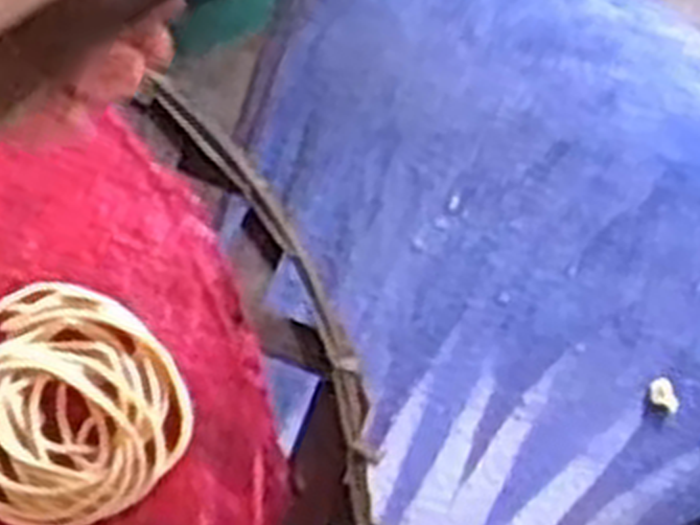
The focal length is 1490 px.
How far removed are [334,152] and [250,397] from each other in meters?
0.13

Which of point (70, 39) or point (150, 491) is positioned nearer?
point (70, 39)

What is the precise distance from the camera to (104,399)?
1.471ft

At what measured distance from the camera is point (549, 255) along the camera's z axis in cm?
53.0

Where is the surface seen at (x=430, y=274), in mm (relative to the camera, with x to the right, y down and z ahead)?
(29, 4, 530)

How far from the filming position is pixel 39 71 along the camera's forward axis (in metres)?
0.36

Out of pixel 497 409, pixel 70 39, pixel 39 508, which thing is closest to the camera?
pixel 70 39

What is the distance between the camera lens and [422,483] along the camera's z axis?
1.683 feet

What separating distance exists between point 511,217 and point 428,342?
0.06m

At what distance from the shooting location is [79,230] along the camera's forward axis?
1.550 ft

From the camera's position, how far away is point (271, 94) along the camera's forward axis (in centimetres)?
56.8

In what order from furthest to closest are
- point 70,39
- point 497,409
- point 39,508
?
point 497,409, point 39,508, point 70,39

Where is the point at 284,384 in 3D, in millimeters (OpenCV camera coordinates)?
(-20, 38, 464)

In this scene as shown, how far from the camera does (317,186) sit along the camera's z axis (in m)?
0.55

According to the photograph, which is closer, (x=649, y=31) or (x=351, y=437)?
(x=351, y=437)

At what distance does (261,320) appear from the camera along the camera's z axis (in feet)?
1.55

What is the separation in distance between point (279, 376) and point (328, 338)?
0.064ft

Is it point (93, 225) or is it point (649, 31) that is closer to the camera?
point (93, 225)

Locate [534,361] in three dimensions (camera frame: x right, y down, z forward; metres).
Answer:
(0.065, 0.035, 0.520)

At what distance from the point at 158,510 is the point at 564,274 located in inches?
6.79

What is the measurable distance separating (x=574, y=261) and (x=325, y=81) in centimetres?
11.7

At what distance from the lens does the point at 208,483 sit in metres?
0.45
